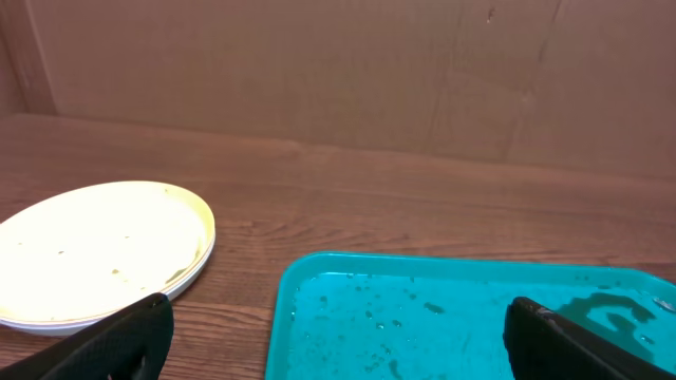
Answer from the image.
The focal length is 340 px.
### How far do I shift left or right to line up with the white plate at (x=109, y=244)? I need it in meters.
I'd say 0.222m to the left.

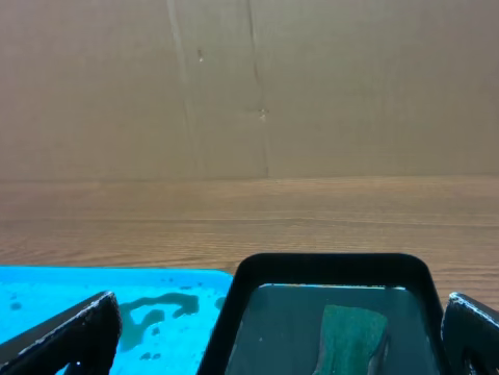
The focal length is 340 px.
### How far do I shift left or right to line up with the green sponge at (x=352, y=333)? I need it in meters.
I'd say 0.066m to the right.

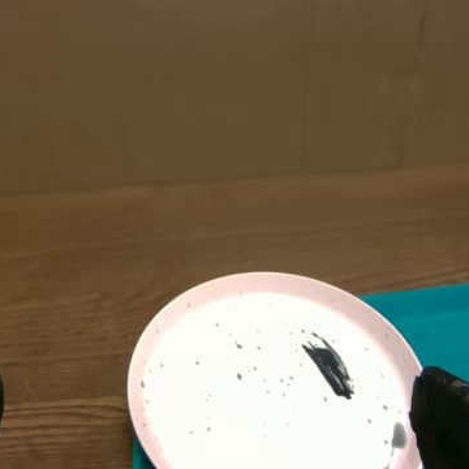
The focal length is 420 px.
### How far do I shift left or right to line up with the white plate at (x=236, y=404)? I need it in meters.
I'd say 0.019m to the right.

